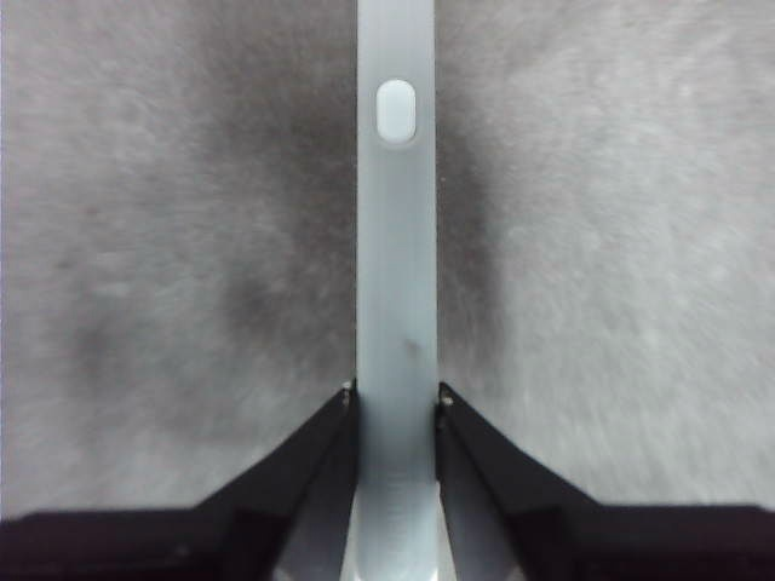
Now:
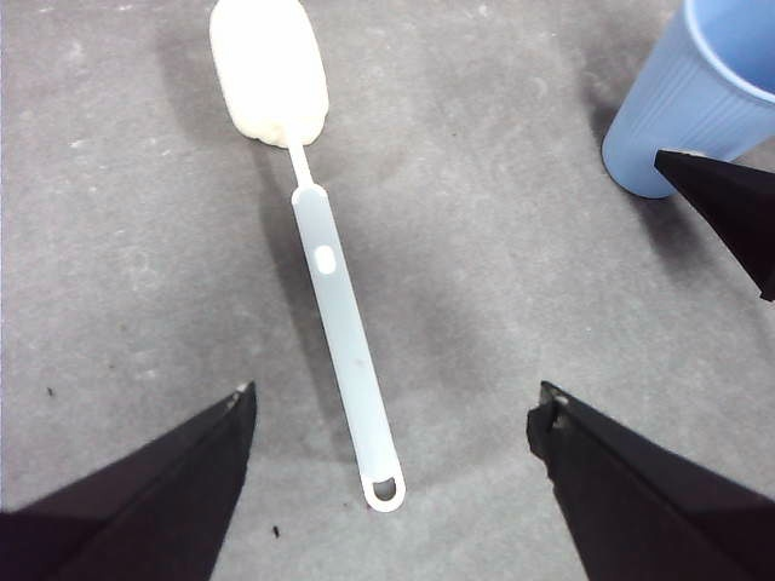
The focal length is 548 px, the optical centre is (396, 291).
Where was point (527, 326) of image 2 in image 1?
[670, 337]
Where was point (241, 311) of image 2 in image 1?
[266, 224]
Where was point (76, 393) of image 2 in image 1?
[8, 293]
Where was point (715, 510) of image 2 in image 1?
on the gripper
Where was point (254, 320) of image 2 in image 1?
[283, 241]
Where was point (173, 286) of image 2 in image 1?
[175, 163]
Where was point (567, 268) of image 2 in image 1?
[746, 264]
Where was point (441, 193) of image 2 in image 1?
[591, 110]
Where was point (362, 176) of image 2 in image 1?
[482, 57]
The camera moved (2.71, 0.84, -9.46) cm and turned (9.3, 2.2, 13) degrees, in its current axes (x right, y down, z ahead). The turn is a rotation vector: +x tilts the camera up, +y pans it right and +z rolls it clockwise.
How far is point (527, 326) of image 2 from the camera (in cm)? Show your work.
Same point in image 1: (670, 337)
Lens distortion: small
With the camera's turn undone = (670, 337) rotated by (-9.3, -2.2, -13) degrees = (662, 365)
Shift in x = 662 - 527 = 135 px
Pixels from centre = 662 - 396 = 266 px
Depth = (focal length · move right - pixels from centre · move ahead) / shift = (548 · 2.71 - 266 · (-9.46)) / 135 = (1485.08 - (-2516.36)) / 135 = 4001.44 / 135 = 29.6 cm
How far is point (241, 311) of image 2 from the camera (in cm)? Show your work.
Same point in image 1: (266, 224)
Lens distortion: small
With the camera's turn undone = (266, 224) rotated by (-9.3, -2.2, -13) degrees = (242, 346)
Shift in y = 346 - 311 = 35 px
Pixels from centre = 346 - 291 = 55 px
Depth = (focal length · move down - pixels from centre · move ahead) / shift = (548 · 0.84 - 55 · (-9.46)) / 35 = (460.32 - (-520.3)) / 35 = 980.62 / 35 = 28.0 cm
